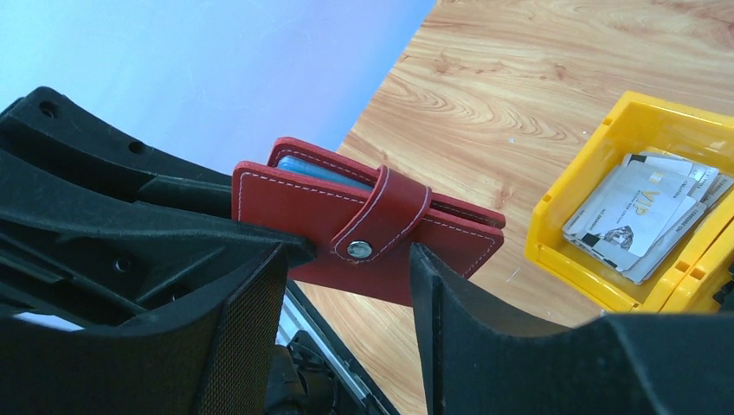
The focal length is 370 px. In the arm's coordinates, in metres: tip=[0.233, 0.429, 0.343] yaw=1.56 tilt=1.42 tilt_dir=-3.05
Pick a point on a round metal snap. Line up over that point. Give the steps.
Round metal snap: pixel (360, 250)
Where the gripper would land: (362, 260)
Error right in the picture ≈ 0.003 m
Error up in the picture ≈ 0.002 m
Picture right, in the arm's axes = (cos(yaw), sin(yaw)) = (cos(1.56), sin(1.56)) = (0.011, 1.000)
Picture up, in the arm's axes = (-sin(yaw), cos(yaw)) = (-1.000, 0.011)
Move = error right × picture right + error up × picture up = 0.003 × (0.011, 1.000) + 0.002 × (-1.000, 0.011) = (-0.002, 0.003) m
Target = tip + move = (0.233, 0.429) + (-0.002, 0.003) = (0.231, 0.432) m
Distance to move = √((-0.002)² + 0.003²) = 0.004 m
Lined up to begin with (within 0.02 m)? 0.004 < 0.02, so yes
